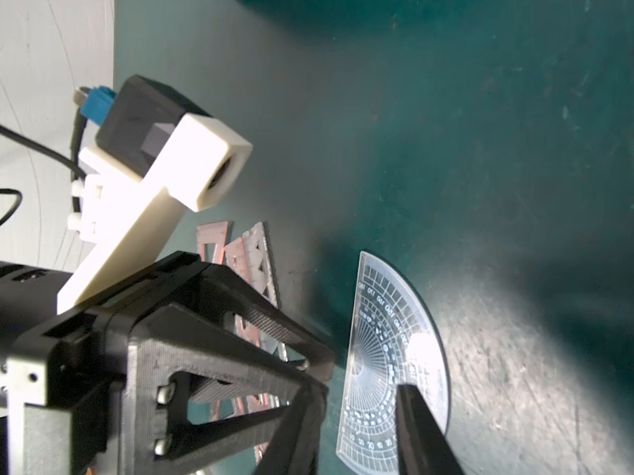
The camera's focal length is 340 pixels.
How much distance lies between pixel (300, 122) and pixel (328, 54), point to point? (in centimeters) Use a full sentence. The Euclidean distance from pixel (300, 122) to pixel (328, 54) measures 3.9 cm.
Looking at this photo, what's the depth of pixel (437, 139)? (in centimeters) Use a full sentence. Along the camera's viewing axis, pixel (437, 139) is 13.5 cm out.
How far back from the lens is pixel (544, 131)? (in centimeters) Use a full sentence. Looking through the camera, pixel (544, 131) is about 10.5 cm away.
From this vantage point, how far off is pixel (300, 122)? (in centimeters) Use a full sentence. Seen from the camera, pixel (300, 122) lies at a depth of 20.3 cm.
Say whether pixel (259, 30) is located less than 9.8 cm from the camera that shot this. Nope.
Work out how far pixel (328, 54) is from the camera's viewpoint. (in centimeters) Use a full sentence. Pixel (328, 54) sits 18.4 cm from the camera.
